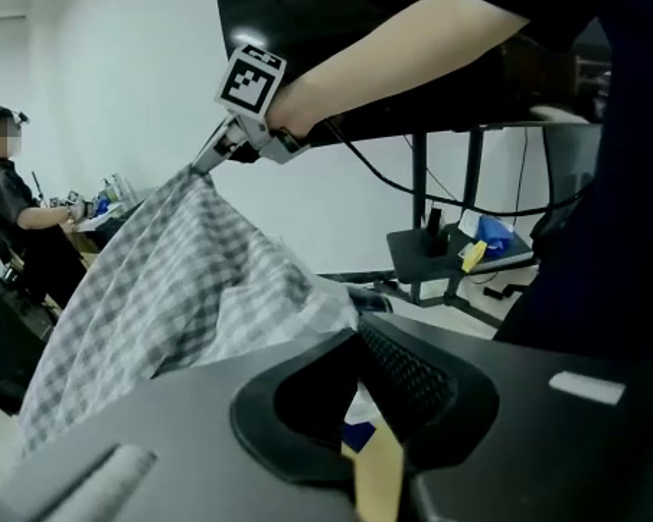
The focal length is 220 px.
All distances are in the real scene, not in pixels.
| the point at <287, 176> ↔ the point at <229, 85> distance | 0.86 meters |
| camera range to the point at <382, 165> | 0.91 meters |
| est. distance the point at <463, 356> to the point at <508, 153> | 1.18 meters |
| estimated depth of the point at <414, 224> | 0.77 meters |
